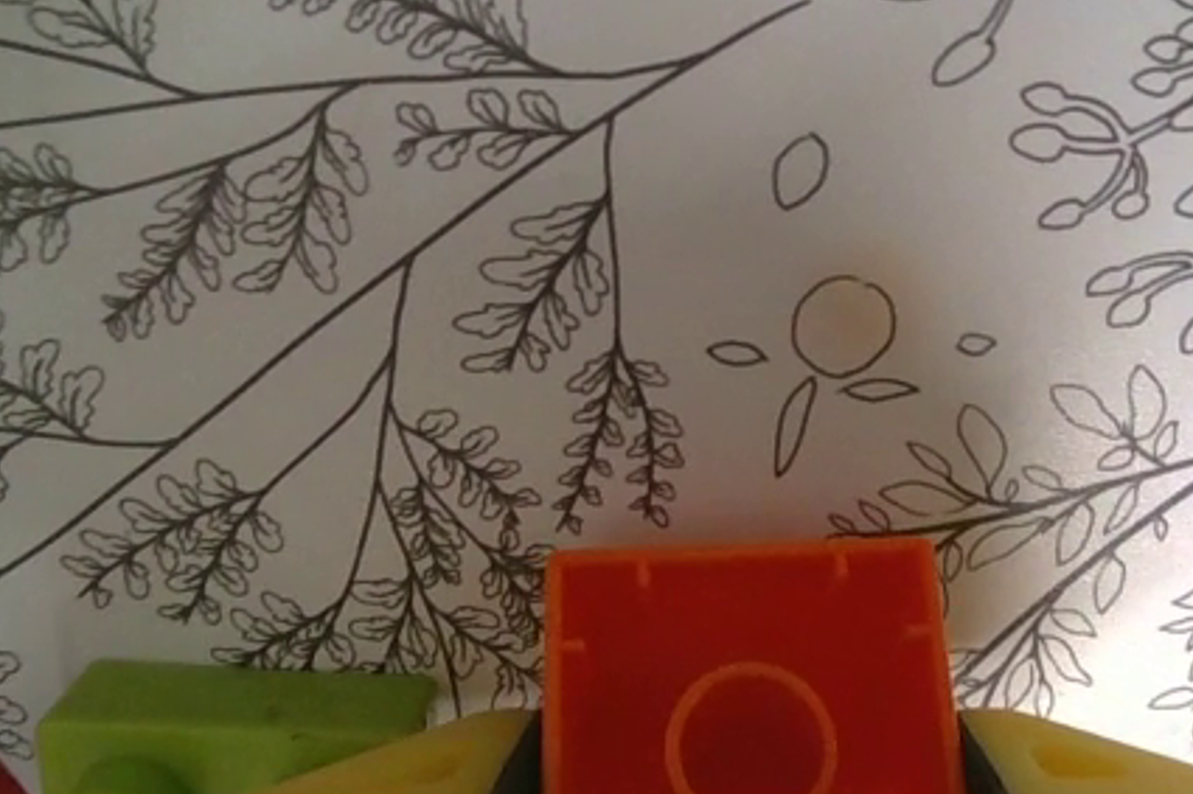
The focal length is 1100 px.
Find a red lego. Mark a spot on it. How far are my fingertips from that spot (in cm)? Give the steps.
Where the fingertips would meet: pixel (749, 760), depth ≈ 9.4 cm
Red lego: pixel (753, 739), depth ≈ 8.3 cm
Ahead = object depth - fingertip depth = 8.3 - 9.4 = -1.1 cm
Right of the fingertips ≈ 0.0 cm
Down from the fingertips ≈ -0.6 cm
Distance = sqrt(ahead^2 + right^2 + down^2) = sqrt((-1.1)^2 + 0.0^2 + (-0.6)^2) = 1.3 cm
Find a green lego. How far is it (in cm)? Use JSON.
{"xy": [147, 744], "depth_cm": 9.1}
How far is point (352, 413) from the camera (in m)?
0.094
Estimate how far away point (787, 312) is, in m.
0.093
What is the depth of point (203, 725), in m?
0.092
